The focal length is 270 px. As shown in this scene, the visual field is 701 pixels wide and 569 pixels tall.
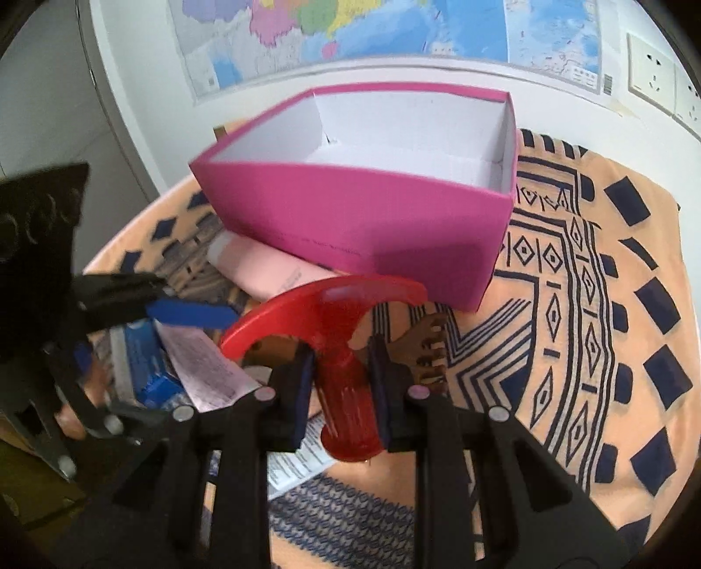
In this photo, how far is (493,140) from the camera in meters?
0.269

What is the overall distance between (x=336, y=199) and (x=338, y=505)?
187 millimetres

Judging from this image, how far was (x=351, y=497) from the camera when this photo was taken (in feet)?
0.372

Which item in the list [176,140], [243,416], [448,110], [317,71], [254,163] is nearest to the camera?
[243,416]

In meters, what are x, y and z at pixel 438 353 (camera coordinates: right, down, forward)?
(0.063, 0.050, 0.159)

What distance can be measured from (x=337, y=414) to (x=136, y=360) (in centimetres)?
18.9

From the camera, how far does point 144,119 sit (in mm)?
845

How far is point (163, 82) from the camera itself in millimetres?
590

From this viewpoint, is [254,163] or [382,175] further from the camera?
[254,163]

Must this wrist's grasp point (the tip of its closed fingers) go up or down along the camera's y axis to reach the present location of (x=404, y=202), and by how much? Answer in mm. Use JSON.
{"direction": "up", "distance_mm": 76}

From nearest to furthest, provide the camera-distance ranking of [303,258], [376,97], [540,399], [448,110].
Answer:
[540,399] < [303,258] < [448,110] < [376,97]

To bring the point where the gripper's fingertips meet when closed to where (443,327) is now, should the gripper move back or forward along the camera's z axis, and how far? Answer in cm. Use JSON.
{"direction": "forward", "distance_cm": 4.9}

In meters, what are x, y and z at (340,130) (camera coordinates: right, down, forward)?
(0.001, -0.229, 0.384)

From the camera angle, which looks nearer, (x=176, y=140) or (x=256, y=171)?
(x=256, y=171)

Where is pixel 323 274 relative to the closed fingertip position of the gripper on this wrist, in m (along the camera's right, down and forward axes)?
(-0.014, -0.037, 0.083)

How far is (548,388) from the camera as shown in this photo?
12.7 centimetres

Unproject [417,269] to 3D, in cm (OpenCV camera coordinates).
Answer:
(5.3, -0.4, 17.8)

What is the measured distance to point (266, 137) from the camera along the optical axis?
31.2cm

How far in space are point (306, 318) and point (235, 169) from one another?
0.521ft

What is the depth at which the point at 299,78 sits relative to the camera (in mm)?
396

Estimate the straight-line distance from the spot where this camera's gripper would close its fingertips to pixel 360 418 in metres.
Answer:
0.038

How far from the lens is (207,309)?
5.53 inches

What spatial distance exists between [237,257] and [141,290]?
0.109 meters

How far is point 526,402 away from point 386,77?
429 mm

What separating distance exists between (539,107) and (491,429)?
376 millimetres

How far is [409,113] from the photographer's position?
305 mm

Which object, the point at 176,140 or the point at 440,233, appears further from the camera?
the point at 176,140
